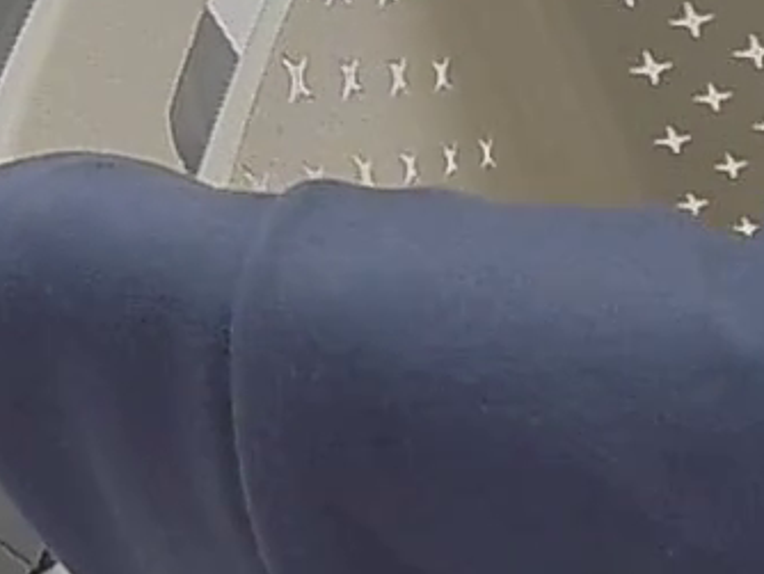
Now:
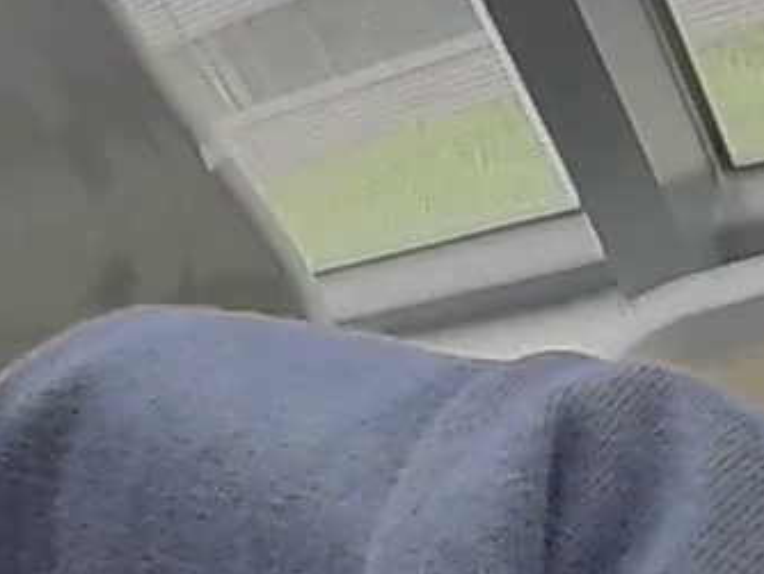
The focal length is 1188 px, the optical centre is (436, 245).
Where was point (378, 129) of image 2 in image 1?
out of view
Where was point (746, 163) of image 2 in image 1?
out of view
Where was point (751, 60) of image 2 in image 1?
out of view
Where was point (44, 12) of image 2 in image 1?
out of view
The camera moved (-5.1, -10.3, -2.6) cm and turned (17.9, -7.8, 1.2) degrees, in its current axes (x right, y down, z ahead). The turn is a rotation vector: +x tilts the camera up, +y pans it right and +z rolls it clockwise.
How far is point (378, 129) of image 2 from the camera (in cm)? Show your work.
Match in image 1: out of view, so can't triangulate
Depth by eye ≈ 113.2 cm
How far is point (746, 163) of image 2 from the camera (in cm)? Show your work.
Match in image 1: out of view, so can't triangulate
Depth by eye ≈ 103.3 cm
